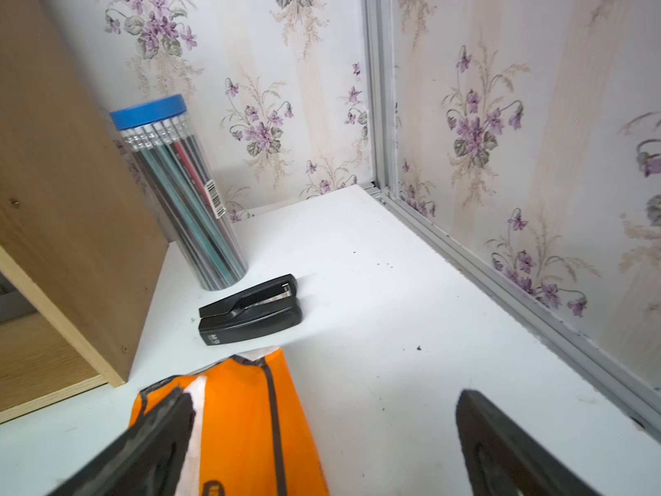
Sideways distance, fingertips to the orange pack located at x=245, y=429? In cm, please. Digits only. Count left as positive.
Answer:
3.8
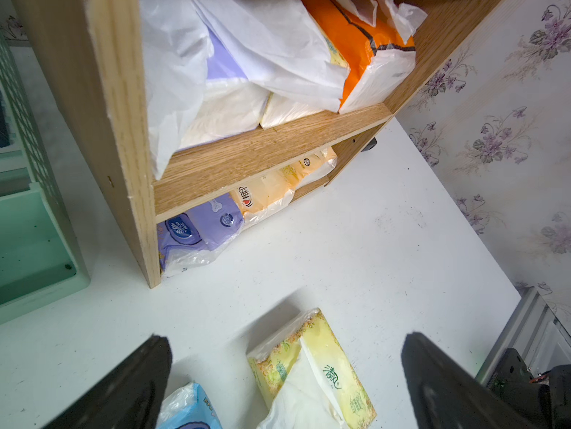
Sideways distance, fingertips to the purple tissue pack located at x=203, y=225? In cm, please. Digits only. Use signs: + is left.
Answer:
9.1
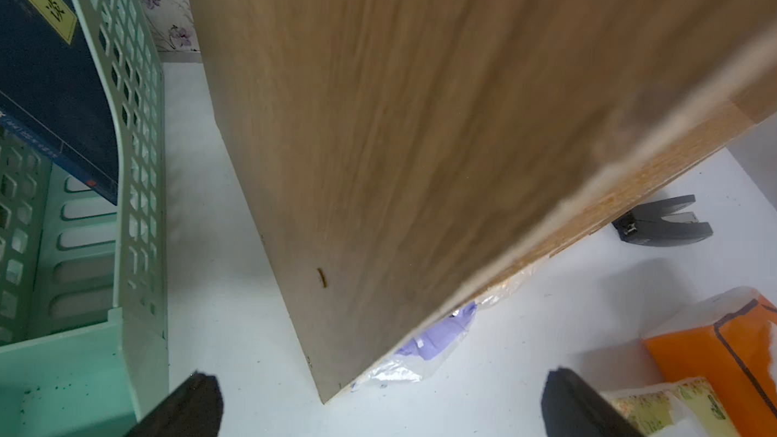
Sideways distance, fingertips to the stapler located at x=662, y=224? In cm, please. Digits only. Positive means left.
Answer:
-30.1
